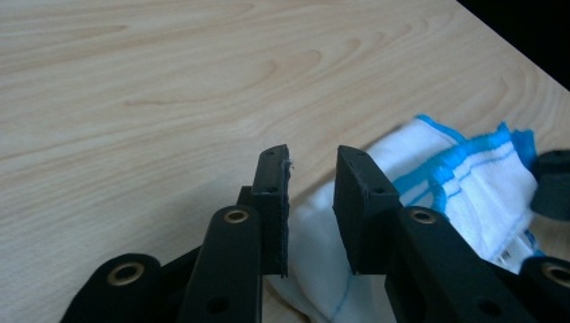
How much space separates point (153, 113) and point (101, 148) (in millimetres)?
31

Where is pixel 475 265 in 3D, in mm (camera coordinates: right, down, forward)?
(36, 20, 55)

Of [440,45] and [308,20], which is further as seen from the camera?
[440,45]

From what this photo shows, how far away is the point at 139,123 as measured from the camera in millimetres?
146

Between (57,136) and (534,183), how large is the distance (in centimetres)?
22.0

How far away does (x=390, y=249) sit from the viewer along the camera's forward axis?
0.242ft

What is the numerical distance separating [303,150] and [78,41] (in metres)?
0.140

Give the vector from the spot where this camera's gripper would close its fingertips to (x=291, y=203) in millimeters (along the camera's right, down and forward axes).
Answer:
(-7, 13, 26)

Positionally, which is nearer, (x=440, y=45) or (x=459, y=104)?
(x=459, y=104)

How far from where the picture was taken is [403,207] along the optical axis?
2.88 inches

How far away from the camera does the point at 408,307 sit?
0.064 m

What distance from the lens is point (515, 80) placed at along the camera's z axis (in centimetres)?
29.9

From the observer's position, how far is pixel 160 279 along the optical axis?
0.060 m

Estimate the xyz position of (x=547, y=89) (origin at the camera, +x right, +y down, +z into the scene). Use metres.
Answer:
(0.281, -0.078, 0.310)

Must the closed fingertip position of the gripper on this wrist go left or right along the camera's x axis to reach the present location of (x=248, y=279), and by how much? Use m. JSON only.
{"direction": "left", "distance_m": 0.016}

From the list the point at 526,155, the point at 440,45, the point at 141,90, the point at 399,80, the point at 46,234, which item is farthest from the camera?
the point at 440,45

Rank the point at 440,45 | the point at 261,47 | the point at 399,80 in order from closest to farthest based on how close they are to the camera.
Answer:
the point at 261,47 < the point at 399,80 < the point at 440,45

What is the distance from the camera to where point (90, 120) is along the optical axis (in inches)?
5.46

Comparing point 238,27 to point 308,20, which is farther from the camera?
point 308,20

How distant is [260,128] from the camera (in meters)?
0.166

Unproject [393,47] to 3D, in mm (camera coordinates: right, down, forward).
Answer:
(96, -102, 259)

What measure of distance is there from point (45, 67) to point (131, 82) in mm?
40

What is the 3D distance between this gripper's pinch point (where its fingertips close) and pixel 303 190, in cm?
3.9

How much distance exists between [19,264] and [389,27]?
307 mm

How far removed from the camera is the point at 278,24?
0.226m

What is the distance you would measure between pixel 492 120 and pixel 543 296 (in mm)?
237

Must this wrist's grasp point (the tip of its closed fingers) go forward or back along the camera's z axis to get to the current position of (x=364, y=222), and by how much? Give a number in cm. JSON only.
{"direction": "back", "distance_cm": 3.9}
